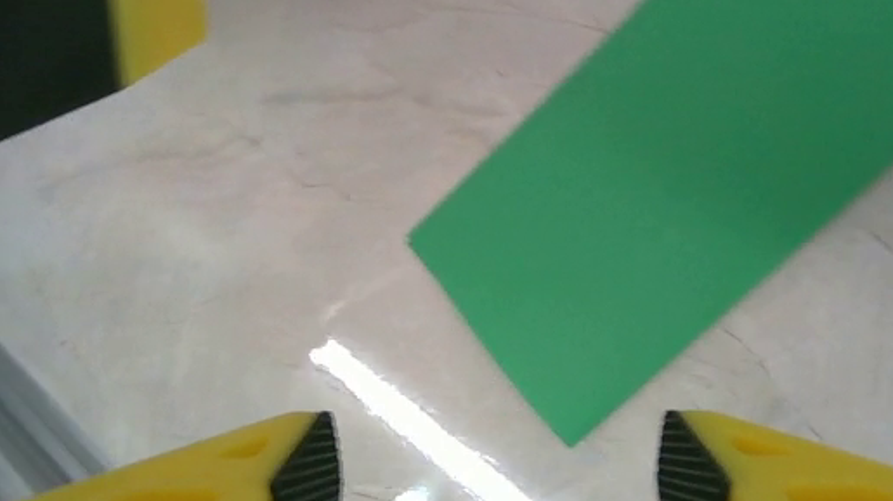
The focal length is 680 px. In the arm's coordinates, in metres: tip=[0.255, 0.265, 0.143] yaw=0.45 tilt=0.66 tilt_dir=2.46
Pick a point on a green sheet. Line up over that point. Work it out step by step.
Green sheet: at (833, 21)
Where the gripper would land: (631, 349)
Gap right in the picture ≈ 0.066 m
Gap up in the picture ≈ 0.102 m
Picture right, in the arm's axes = (cos(yaw), sin(yaw)) = (cos(0.45), sin(0.45)) = (0.900, 0.435)
Picture up, in the arm's axes = (-sin(yaw), cos(yaw)) = (-0.435, 0.900)
Move = gap right * picture right + gap up * picture up = 0.066 * (0.900, 0.435) + 0.102 * (-0.435, 0.900) = (0.015, 0.121) m
New position = tip + move = (0.255, 0.265) + (0.015, 0.121) = (0.270, 0.386) m
Length of the move = sqrt(0.015^2 + 0.121^2) = 0.122 m
Lined up before moving (within 0.02 m)? 0.122 >= 0.02, so no
